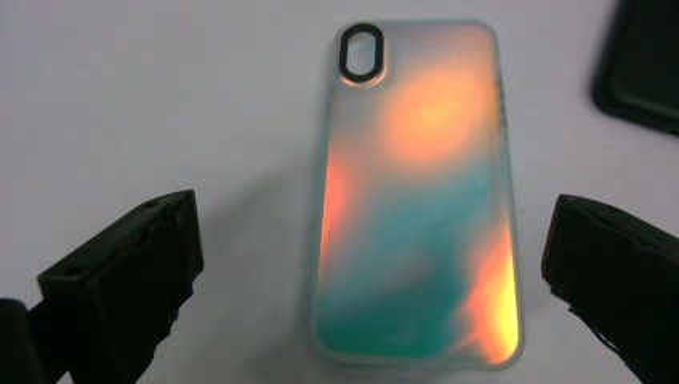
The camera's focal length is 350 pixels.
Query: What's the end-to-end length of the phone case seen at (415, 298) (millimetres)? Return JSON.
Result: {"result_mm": 151}
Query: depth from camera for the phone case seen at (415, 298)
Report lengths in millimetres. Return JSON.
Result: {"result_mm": 131}
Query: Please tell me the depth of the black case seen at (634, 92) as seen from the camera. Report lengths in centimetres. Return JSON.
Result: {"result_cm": 14.0}
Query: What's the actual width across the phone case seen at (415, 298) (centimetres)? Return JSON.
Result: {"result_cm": 7.6}
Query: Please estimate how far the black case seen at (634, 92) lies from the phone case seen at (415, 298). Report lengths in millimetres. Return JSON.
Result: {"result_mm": 122}
